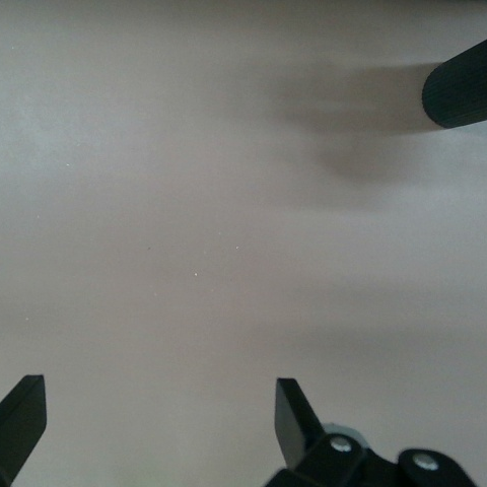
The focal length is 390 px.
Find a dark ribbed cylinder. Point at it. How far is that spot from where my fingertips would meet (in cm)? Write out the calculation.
Where the fingertips would meet: pixel (164, 388), depth ≈ 16.4 cm
Dark ribbed cylinder: pixel (468, 90), depth ≈ 44.6 cm
Ahead = object depth − fingertip depth = 44.6 − 16.4 = 28.2 cm
Right of the fingertips ≈ 32.9 cm
Down from the fingertips ≈ -23.7 cm
Straight-line distance = √(ahead² + right² + down²) = √(28.2² + 32.9² + (-23.7)²) = 49.4 cm
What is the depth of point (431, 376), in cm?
63.5
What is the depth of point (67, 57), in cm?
58.0
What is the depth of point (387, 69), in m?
0.566
